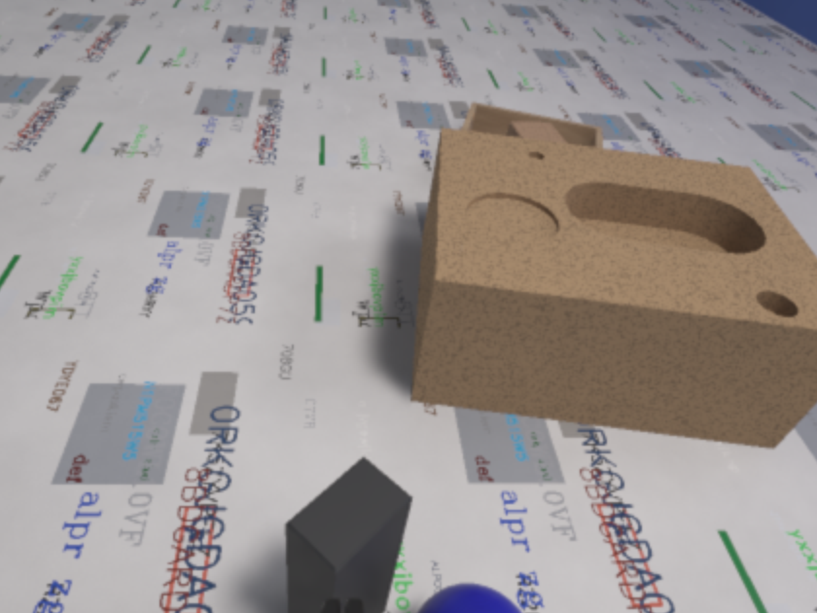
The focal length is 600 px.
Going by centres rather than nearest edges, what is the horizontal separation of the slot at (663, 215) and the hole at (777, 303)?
70 mm

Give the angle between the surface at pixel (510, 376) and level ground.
90 deg

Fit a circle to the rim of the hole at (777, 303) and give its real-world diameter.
17 mm

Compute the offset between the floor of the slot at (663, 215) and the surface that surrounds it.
23 mm

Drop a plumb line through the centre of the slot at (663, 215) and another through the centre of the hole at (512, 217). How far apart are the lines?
80 mm

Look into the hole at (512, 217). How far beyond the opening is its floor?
3 mm

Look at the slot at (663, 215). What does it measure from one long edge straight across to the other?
54 mm

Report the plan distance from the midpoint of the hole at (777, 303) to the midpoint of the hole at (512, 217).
118 mm

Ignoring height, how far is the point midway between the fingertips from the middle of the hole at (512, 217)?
205 mm

